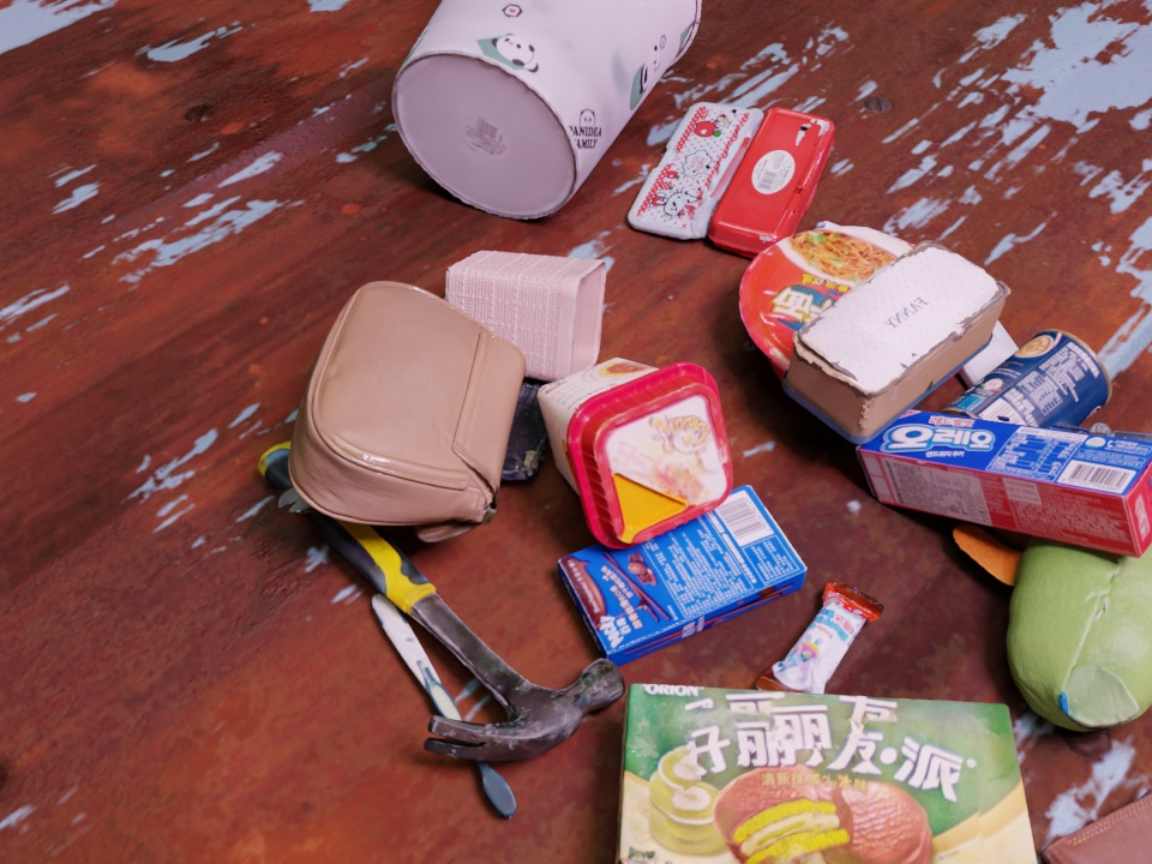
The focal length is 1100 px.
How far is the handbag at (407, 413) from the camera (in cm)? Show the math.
Edge pixels: (428, 291), (369, 526)
True span ≈ 17.2 cm
Span in pixels = sqrt((428 - 369)^2 + (526 - 291)^2) = 242 px
Depth = focal length * true span / span in pixels = 1100 * 17.2 / 242 = 78.2 cm
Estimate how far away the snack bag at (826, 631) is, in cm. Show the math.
Edge pixels: (858, 589), (784, 690)
True span ≈ 8.5 cm
Span in pixels = sqrt((858 - 784)^2 + (690 - 589)^2) = 125 px
Depth = focal length * true span / span in pixels = 1100 * 8.5 / 125 = 74.8 cm
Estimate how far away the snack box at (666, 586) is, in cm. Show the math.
Edge pixels: (583, 614), (782, 530)
True span ≈ 15.4 cm
Span in pixels = sqrt((782 - 583)^2 + (614 - 530)^2) = 216 px
Depth = focal length * true span / span in pixels = 1100 * 15.4 / 216 = 78.4 cm
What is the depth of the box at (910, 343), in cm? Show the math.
Edge pixels: (805, 408), (981, 267)
True span ≈ 16.8 cm
Span in pixels = sqrt((981 - 805)^2 + (408 - 267)^2) = 226 px
Depth = focal length * true span / span in pixels = 1100 * 16.8 / 226 = 81.8 cm
